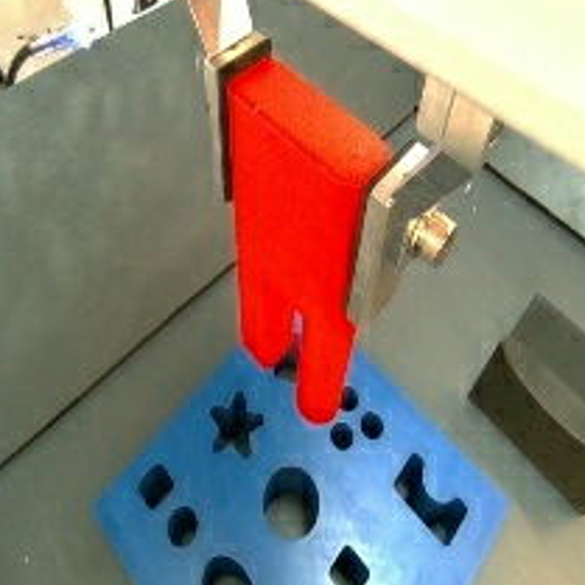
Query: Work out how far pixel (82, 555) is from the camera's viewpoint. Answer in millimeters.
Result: 345 millimeters.
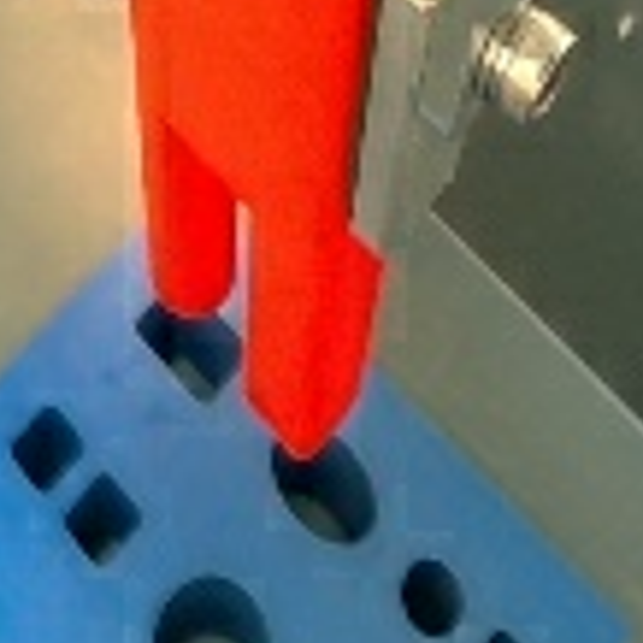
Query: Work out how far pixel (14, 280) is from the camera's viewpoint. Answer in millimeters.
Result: 441 millimeters.
